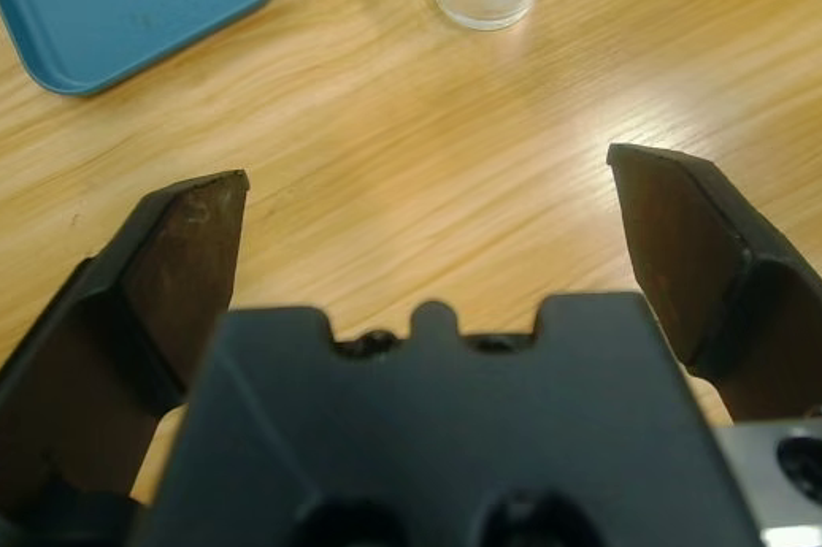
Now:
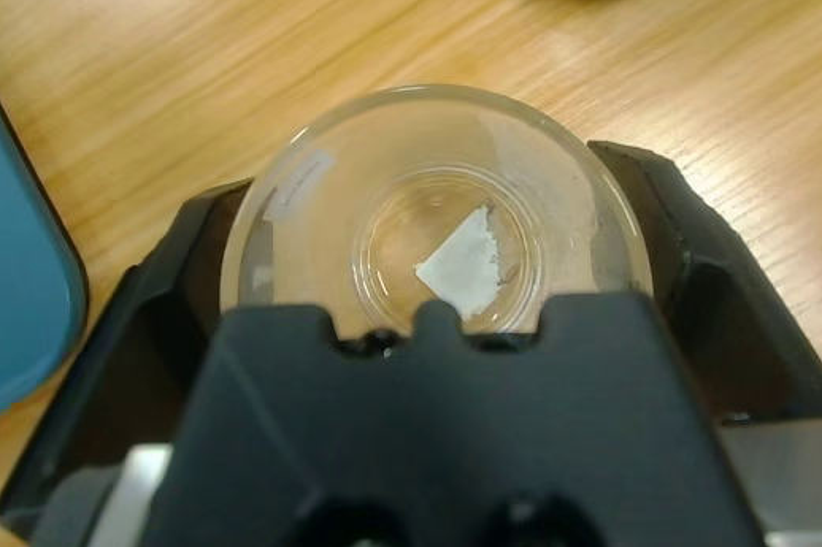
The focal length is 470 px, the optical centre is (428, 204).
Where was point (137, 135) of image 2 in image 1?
out of view
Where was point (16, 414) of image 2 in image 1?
[228, 37]
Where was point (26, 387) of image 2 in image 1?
[243, 12]
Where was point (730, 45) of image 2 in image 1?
out of view
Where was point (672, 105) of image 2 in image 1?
out of view
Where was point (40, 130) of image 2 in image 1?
out of view
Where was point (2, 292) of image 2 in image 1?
out of view
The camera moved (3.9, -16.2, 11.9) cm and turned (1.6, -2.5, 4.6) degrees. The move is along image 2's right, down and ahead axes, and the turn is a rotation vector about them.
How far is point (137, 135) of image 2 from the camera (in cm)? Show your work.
Same point in image 1: out of view, so can't triangulate
Depth by eye ~ 17.1 cm
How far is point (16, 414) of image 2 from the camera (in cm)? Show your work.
Same point in image 1: (228, 37)
Lens distortion: small
Corrected for the turn = (228, 37) rotated by (-1.6, 2.5, -4.6) degrees = (242, 70)
Parallax in y = 70 - 414 = -344 px
Pixels from centre = 70 - 204 = -134 px
Depth = (focal length * move down - pixels from centre * move ahead) / parallax = (470 * (-16.2) - (-134) * 11.9) / (-344) = (-7614 - (-1594.6)) / (-344) = -6019.4 / (-344) = 17.5 cm
